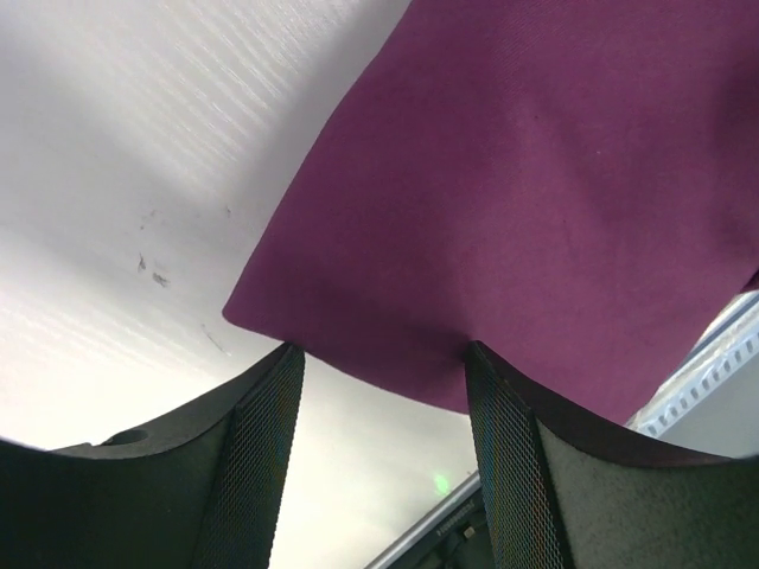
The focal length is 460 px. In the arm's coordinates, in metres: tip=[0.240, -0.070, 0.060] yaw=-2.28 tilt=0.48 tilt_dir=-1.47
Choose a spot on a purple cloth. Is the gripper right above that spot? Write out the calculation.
Purple cloth: at (530, 183)
Going straight down, the gripper lands at: (377, 340)
Offset right in the image: about 0.058 m
Offset up in the image: about 0.045 m
Image right, in the arm's axes = (cos(yaw), sin(yaw)) = (cos(-2.28), sin(-2.28)) = (-0.651, -0.759)
Image up, in the arm's axes = (-sin(yaw), cos(yaw)) = (0.759, -0.651)
Move = offset right * image right + offset up * image up = 0.058 * (-0.651, -0.759) + 0.045 * (0.759, -0.651) = (-0.004, -0.073) m
New position = tip + move = (0.240, -0.070) + (-0.004, -0.073) = (0.236, -0.143) m
Length of the move = sqrt((-0.004)^2 + (-0.073)^2) = 0.073 m
Lined up (within 0.02 m)? 0.073 >= 0.02, so no
